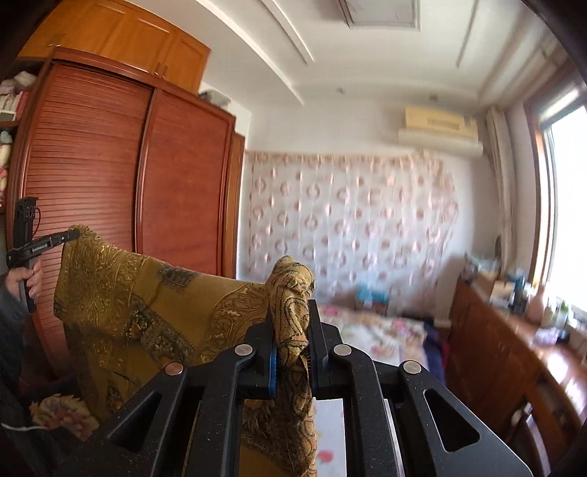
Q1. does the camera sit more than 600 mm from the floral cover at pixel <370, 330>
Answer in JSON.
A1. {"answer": true}

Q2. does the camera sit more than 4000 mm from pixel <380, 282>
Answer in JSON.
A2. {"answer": false}

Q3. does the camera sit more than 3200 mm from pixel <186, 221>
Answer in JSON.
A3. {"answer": false}

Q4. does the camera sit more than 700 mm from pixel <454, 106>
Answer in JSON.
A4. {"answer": true}

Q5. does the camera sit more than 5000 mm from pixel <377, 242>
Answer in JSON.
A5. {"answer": false}

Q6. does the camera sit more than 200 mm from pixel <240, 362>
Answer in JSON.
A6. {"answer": false}

